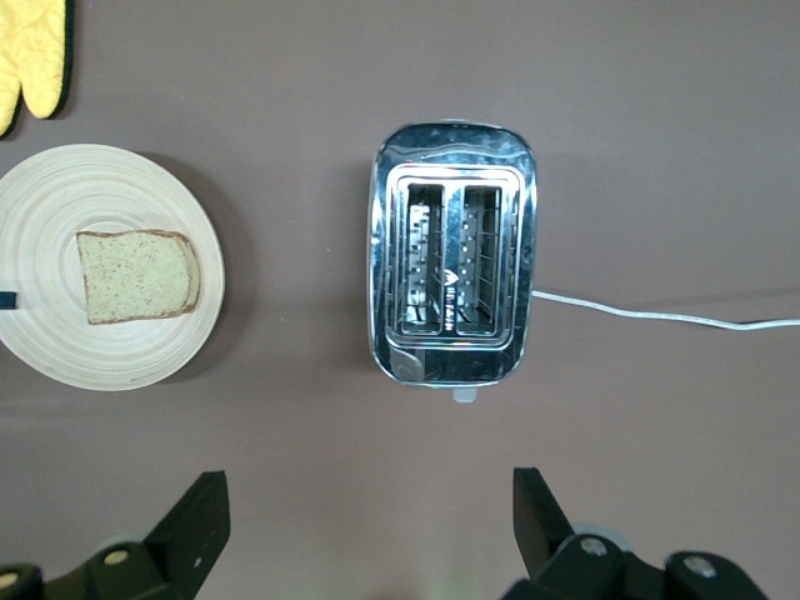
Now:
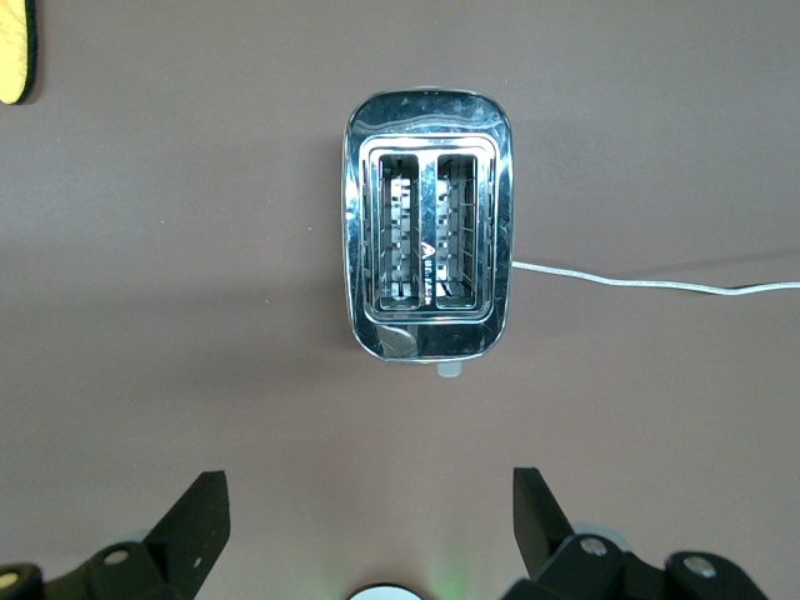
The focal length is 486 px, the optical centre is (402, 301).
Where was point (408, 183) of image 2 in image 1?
[427, 209]
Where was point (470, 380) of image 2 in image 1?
[483, 406]
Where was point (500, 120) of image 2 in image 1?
[526, 154]
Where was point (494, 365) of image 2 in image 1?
[505, 391]
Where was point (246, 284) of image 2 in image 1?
[263, 302]
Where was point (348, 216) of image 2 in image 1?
[373, 241]
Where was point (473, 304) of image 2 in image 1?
[492, 331]
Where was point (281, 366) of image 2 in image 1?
[294, 385]
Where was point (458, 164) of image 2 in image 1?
[478, 193]
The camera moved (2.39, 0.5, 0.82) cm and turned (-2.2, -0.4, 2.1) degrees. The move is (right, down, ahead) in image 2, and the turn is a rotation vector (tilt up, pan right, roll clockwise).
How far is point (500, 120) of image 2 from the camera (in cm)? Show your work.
Match in image 1: (526, 154)
Lens distortion: small
Without the rotation = (526, 154) rotated by (2.2, 0.4, -2.1) degrees = (525, 129)
Disparity in x = 525 - 500 = 25 px
Pixels from centre = 525 - 402 = 123 px
Depth = (focal length · move right - pixels from centre · move ahead) / disparity = (486 · 2.39 - 123 · 0.82) / 25 = (1161.54 - 100.86) / 25 = 1060.68 / 25 = 42.4 cm
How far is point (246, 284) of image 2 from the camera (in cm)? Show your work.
Match in image 1: (263, 302)
Lens distortion: small
Without the rotation = (263, 302) rotated by (2.2, 0.4, -2.1) degrees = (266, 288)
Disparity in x = 266 - 246 = 20 px
Pixels from centre = 266 - 402 = -136 px
Depth = (focal length · move right - pixels from centre · move ahead) / disparity = (486 · 2.39 - (-136) · 0.82) / 20 = (1161.54 - (-111.52)) / 20 = 1273.06 / 20 = 63.7 cm
